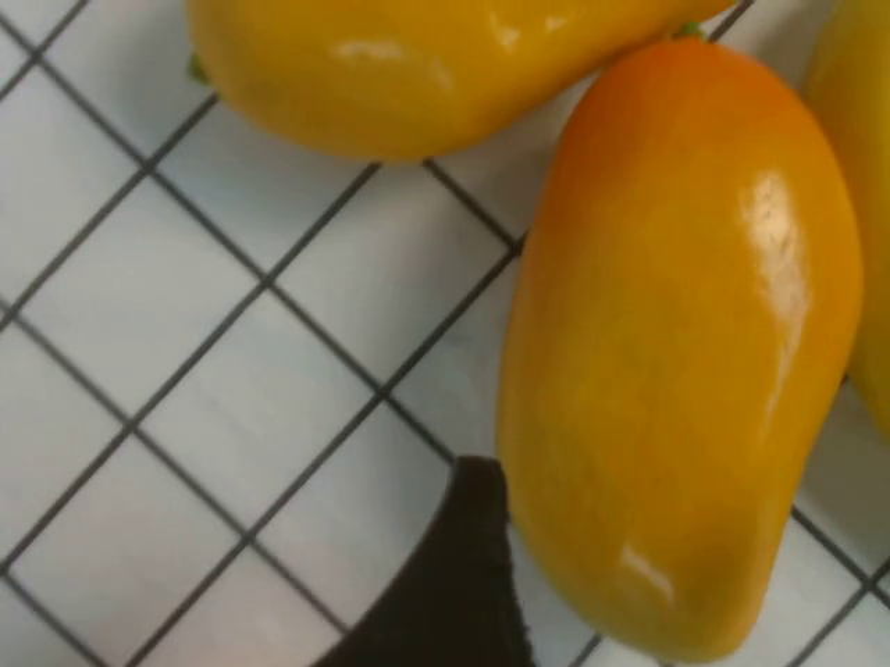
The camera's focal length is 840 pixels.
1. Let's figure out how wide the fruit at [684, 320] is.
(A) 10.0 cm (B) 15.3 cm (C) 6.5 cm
C
